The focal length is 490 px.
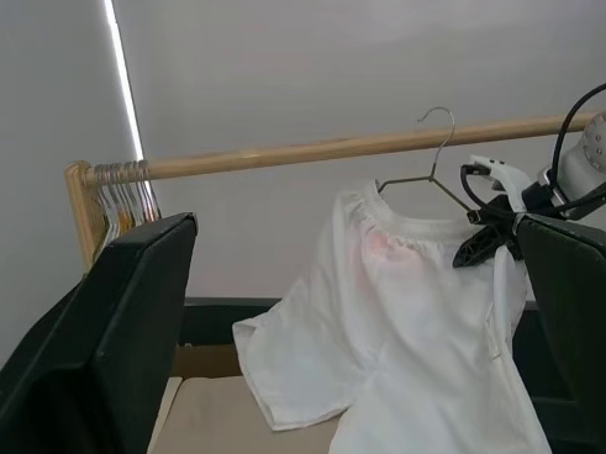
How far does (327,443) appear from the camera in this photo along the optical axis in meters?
0.56

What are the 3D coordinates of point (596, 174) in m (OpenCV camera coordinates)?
(0.250, -0.045, 0.403)

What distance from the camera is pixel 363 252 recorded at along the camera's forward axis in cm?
63.5

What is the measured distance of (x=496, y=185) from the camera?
0.50 m

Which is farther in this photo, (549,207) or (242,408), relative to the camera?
(242,408)

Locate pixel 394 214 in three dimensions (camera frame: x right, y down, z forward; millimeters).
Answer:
(119, -17, 627)

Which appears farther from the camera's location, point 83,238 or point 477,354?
point 83,238

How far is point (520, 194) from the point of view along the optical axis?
469mm

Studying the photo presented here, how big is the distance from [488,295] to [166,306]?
50.5 cm

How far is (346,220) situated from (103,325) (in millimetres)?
599

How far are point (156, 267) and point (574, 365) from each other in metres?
0.08

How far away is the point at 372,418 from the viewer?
0.56m

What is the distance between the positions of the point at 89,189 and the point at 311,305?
370 millimetres

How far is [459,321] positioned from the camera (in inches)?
21.75

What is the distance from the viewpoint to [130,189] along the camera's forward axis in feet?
2.36

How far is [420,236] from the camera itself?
60.4 cm

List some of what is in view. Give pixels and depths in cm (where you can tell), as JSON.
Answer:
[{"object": "wooden rail", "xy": [385, 142], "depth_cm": 74.0}, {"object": "wire hanger", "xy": [431, 177]}]

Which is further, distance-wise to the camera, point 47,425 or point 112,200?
point 112,200
